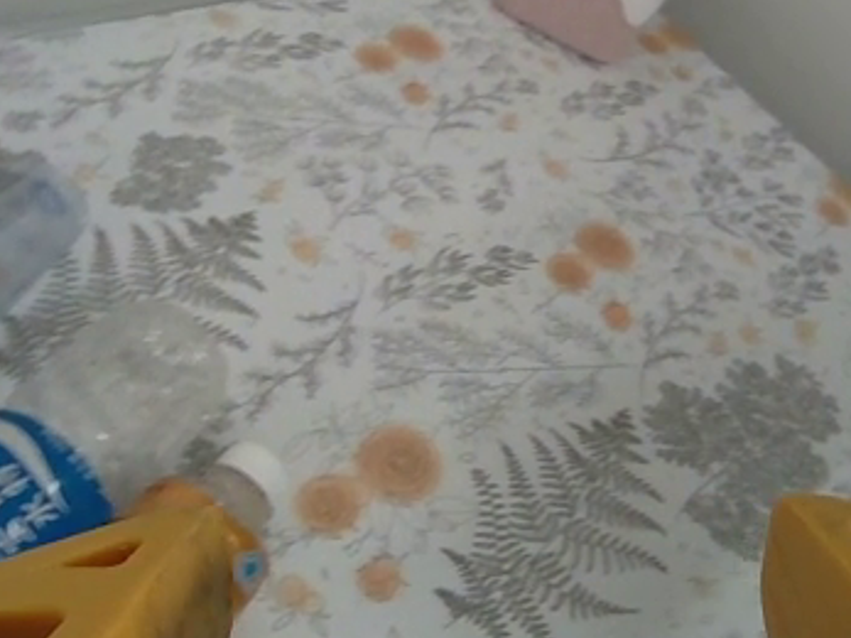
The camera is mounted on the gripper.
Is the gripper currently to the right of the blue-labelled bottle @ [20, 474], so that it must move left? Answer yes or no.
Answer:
yes
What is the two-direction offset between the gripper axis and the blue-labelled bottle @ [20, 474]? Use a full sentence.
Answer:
The sideways and vertical offset from the gripper's axis to the blue-labelled bottle @ [20, 474] is 6.3 inches left and 6.2 inches down.
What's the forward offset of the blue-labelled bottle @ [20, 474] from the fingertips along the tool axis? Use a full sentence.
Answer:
Counting only the direction the gripper points, the blue-labelled bottle @ [20, 474] is ahead of the jaw tips by 7.2 inches.
